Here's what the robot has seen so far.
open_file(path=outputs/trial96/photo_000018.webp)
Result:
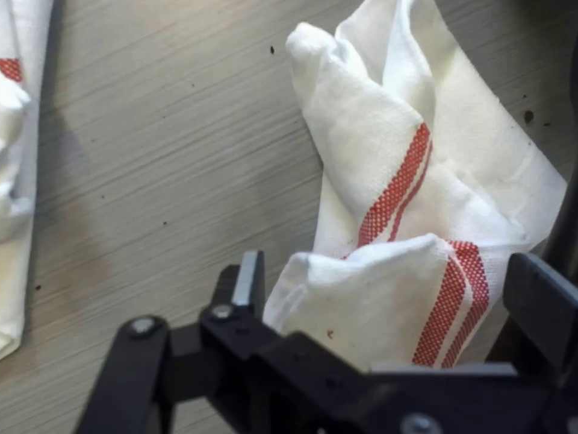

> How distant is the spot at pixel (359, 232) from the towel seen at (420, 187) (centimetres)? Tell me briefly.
About 3.3 cm, straight-line.
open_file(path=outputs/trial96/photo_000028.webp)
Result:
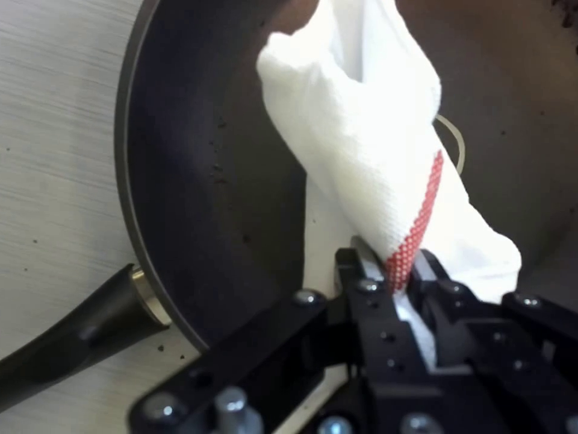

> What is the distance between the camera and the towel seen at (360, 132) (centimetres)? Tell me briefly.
That's 14.3 cm.
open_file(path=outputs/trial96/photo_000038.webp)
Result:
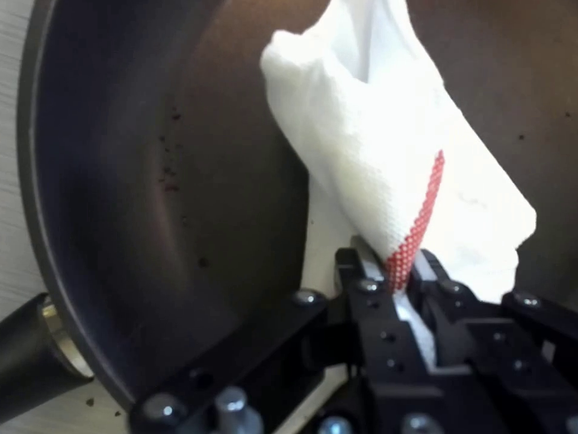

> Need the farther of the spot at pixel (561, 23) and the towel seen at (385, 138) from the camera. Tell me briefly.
The spot at pixel (561, 23) is the more distant one.
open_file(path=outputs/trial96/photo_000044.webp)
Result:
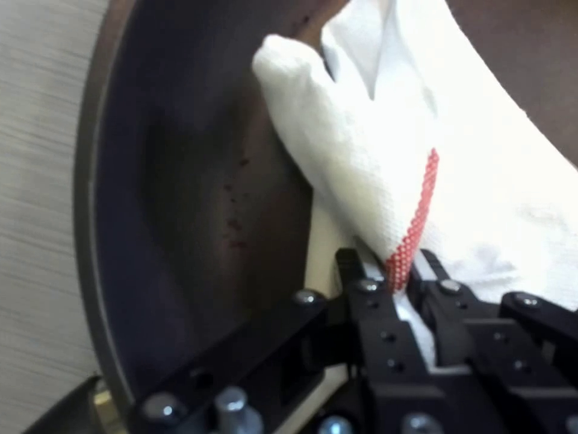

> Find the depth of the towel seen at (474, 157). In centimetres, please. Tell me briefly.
Its depth is about 16.1 cm.
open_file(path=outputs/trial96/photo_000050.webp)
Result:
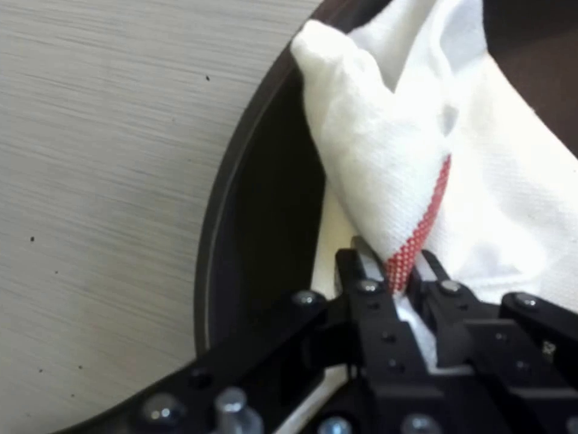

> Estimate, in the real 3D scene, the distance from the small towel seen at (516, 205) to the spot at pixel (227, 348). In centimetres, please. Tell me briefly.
Close to 12.5 cm.
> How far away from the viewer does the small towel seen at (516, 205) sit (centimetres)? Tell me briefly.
I'd estimate 16.6 cm.
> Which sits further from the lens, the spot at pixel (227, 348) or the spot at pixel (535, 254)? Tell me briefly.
The spot at pixel (535, 254) is further.
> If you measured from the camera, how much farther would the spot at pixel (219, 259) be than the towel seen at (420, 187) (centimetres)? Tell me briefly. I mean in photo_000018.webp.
My estimate is 4.5 cm.
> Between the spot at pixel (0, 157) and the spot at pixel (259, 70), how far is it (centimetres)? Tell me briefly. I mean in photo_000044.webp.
approx 11.7 cm
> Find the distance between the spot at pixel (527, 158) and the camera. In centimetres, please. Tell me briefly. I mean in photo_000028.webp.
Roughly 26.0 cm from the viewpoint.
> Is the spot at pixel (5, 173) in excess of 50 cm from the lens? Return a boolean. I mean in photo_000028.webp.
false
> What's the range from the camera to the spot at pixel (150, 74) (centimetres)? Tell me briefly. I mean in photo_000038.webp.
Its depth is about 20.4 cm.
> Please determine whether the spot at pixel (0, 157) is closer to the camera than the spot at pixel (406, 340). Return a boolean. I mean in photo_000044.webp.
false
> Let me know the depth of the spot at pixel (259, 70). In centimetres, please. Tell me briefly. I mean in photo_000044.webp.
Somewhere near 15.8 cm.
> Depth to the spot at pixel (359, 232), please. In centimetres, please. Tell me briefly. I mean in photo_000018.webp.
19.3 cm or so.
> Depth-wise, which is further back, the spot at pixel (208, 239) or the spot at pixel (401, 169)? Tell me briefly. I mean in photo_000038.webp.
Probably the spot at pixel (208, 239).
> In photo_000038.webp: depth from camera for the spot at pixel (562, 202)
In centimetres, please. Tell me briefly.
Around 21.6 cm.
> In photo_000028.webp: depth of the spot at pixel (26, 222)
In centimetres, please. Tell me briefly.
About 28.8 cm from the camera.
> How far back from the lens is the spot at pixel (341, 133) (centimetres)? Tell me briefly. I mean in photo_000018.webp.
17.7 cm.
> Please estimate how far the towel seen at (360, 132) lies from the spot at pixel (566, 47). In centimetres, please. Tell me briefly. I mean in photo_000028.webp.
It's about 18.0 cm.
